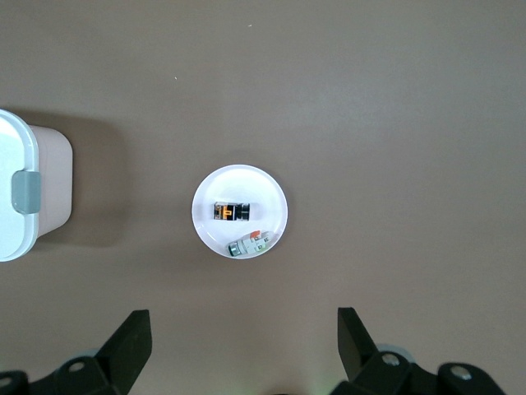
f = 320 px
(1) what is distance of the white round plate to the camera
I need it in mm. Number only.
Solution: 617
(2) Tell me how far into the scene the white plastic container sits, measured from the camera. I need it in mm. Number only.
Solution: 482
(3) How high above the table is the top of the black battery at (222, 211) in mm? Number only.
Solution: 38
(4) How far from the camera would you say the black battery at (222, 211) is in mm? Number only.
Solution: 597
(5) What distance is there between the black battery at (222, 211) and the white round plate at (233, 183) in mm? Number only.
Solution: 60
